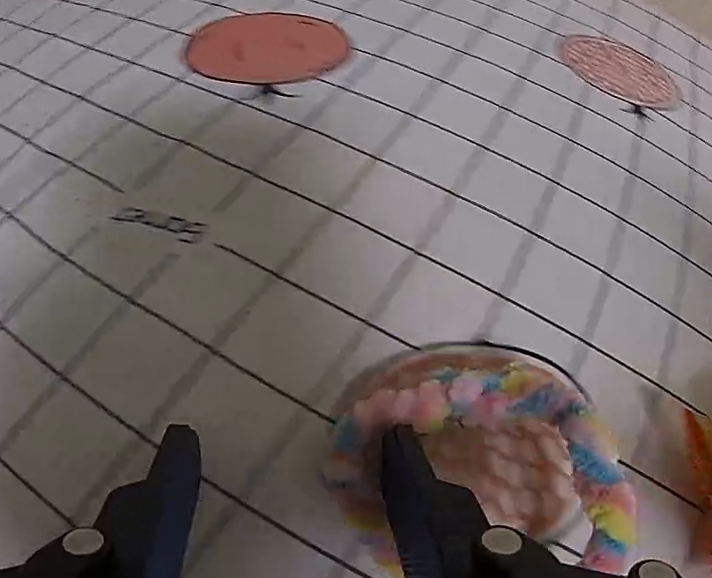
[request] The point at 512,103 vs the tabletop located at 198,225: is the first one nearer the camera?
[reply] no
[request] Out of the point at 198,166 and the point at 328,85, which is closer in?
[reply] point at 198,166
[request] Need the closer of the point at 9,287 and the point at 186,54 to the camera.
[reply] point at 9,287
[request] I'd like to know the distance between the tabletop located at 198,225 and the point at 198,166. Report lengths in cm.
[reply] 2.6
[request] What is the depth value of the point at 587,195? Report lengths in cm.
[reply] 18.6
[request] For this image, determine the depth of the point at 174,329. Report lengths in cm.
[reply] 14.1
